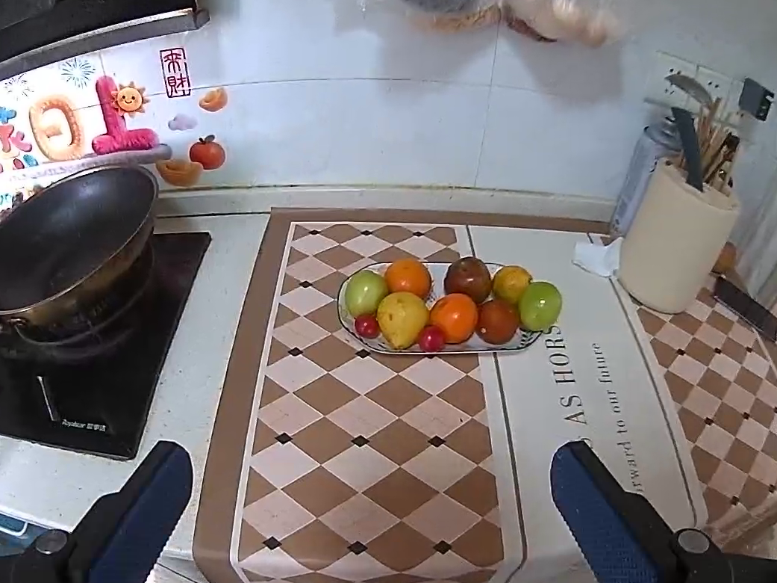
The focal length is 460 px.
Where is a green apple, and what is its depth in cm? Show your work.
Position in the image: (542, 299)
Opposite edges: (540, 281), (540, 331)
Size in the image = 331 - 281 = 50 px
True size: about 6.2 cm
Distance from the camera = focal length * true size / size in the image = 460 * 6.2 / 50 = 57.0 cm
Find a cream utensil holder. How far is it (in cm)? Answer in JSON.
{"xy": [674, 241], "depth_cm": 54.0}
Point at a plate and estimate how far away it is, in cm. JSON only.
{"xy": [475, 346], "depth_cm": 56.0}
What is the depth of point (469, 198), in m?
0.751
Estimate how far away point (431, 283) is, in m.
0.597
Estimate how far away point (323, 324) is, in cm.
59.8
